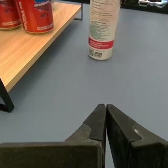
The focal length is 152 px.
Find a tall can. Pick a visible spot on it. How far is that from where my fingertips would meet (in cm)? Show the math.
Where the fingertips would meet: pixel (105, 111), depth ≈ 11.0 cm
Tall can: pixel (102, 28), depth ≈ 29.0 cm
Ahead = object depth − fingertip depth = 29.0 − 11.0 = 18.0 cm
Right of the fingertips ≈ 1.0 cm
Down from the fingertips ≈ -12.9 cm
Distance = √(ahead² + right² + down²) = √(18.0² + 1.0² + (-12.9)²) = 22.2 cm
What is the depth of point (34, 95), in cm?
25.6
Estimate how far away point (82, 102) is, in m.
0.25
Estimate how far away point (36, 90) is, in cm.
26.6
